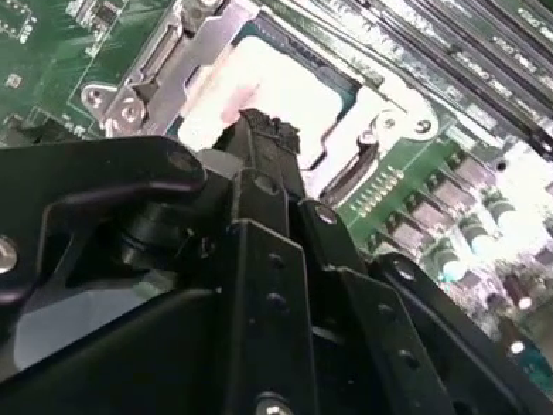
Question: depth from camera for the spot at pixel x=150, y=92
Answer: 7.0 in

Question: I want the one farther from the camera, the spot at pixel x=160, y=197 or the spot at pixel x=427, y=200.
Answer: the spot at pixel x=427, y=200

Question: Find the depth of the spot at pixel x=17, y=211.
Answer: 2.9 in

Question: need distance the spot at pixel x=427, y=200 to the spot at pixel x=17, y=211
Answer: 6.0 in

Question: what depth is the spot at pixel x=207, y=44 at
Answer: 6.6 in

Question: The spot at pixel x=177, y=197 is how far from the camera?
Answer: 4.1 in

